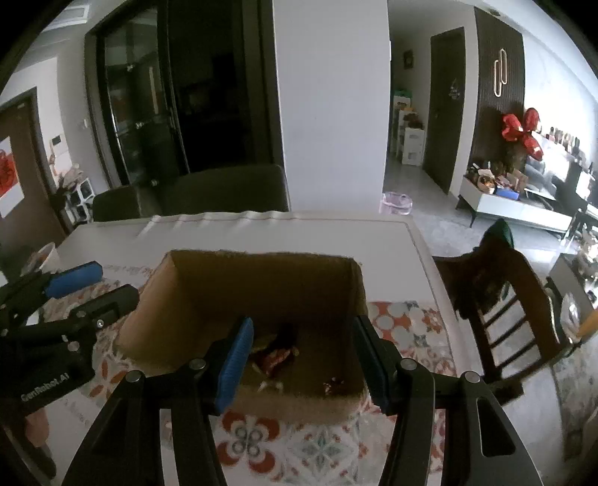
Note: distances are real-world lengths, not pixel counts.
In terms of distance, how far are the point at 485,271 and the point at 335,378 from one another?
1.547 feet

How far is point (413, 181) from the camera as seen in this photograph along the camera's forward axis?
256.8cm

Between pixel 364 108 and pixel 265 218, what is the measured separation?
0.914 m

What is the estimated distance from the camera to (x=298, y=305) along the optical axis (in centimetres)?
28.8

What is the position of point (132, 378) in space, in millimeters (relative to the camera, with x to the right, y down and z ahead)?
(-62, 44, 58)

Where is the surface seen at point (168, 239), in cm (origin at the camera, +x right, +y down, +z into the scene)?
(-36.7, -4.8, 55.2)

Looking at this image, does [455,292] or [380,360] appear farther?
[455,292]

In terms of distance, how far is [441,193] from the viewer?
7.628 ft

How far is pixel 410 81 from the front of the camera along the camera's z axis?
2.631m

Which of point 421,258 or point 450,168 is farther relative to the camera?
point 450,168

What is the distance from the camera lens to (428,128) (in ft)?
8.195

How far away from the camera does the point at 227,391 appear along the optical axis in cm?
7.1

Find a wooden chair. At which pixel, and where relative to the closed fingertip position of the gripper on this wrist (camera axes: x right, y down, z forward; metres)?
(497, 292), offset (0.486, 0.050, 0.288)

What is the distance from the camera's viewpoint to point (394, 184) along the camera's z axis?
8.142 ft

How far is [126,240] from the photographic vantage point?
1.881 ft

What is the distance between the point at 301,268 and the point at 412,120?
11.957 ft

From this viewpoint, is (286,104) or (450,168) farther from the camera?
(450,168)

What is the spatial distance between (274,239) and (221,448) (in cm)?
42.7
